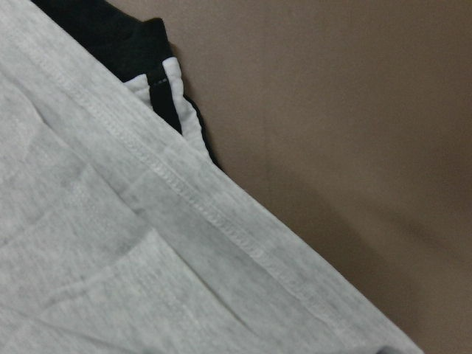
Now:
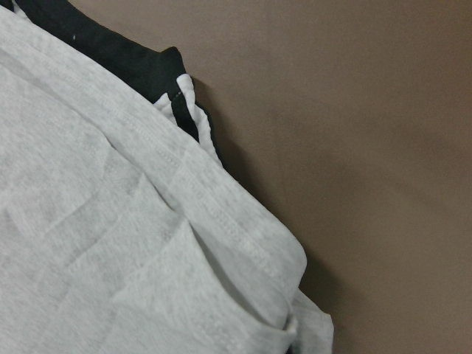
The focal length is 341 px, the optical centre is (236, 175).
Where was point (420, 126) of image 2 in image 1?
[436, 138]
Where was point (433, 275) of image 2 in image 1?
[439, 325]
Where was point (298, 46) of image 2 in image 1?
[300, 24]
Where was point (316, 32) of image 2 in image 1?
[324, 10]
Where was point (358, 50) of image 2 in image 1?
[371, 38]
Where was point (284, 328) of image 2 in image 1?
out of view
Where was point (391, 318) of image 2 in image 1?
out of view
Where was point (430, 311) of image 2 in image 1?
out of view
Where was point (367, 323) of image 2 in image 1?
out of view
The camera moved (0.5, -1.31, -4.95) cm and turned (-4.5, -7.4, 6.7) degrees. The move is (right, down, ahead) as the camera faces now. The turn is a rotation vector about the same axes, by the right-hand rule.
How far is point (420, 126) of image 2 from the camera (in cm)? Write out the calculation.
In image 1: (436, 138)
Lens distortion: small
Without the rotation = (436, 138) rotated by (4.5, 7.4, -6.7) degrees = (496, 77)
Parallax in x = 496 − 420 = 76 px
Pixels from centre = 496 − 236 = 260 px
Depth = (focal length × move right − pixels from centre × move ahead) ÷ parallax = (341 × 0.5 − 260 × (-4.95)) ÷ 76 = (170.5 − (-1287)) ÷ 76 = 1457.5 ÷ 76 = 19.2 cm
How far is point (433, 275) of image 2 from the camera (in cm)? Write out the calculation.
In image 1: (439, 325)
Lens distortion: small
Without the rotation = (439, 325) rotated by (4.5, 7.4, -6.7) degrees = (513, 278)
Parallax in x = 513 − 433 = 80 px
Pixels from centre = 513 − 236 = 277 px
Depth = (focal length × move right − pixels from centre × move ahead) ÷ parallax = (341 × 0.5 − 277 × (-4.95)) ÷ 80 = (170.5 − (-1371.15)) ÷ 80 = 1541.65 ÷ 80 = 19.3 cm
